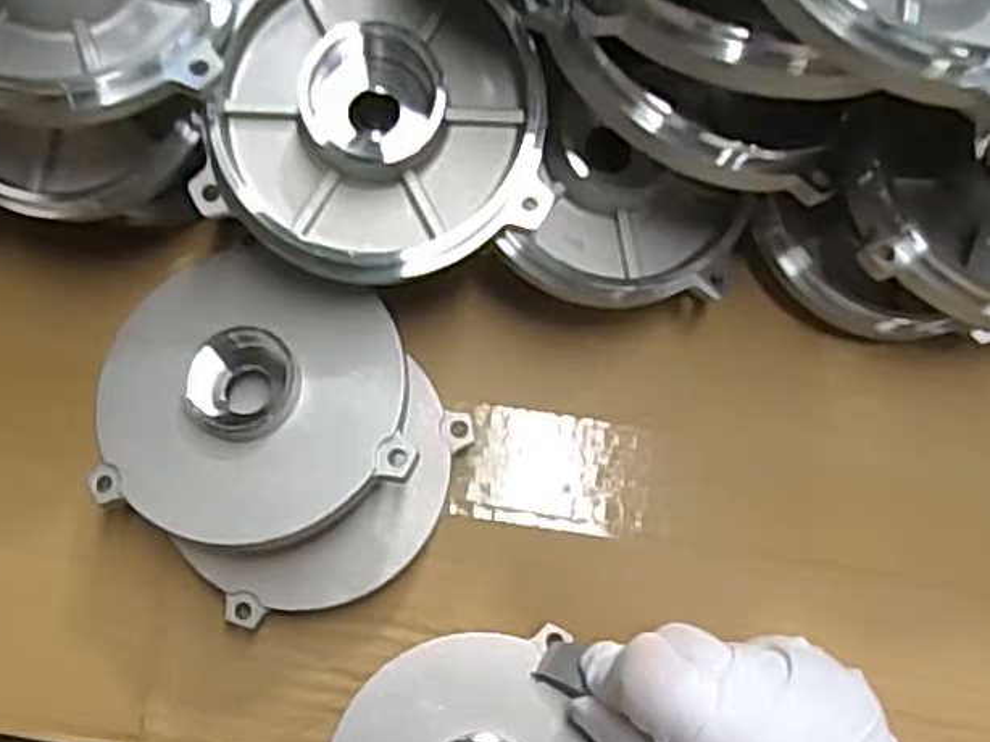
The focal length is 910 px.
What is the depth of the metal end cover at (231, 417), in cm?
32.6
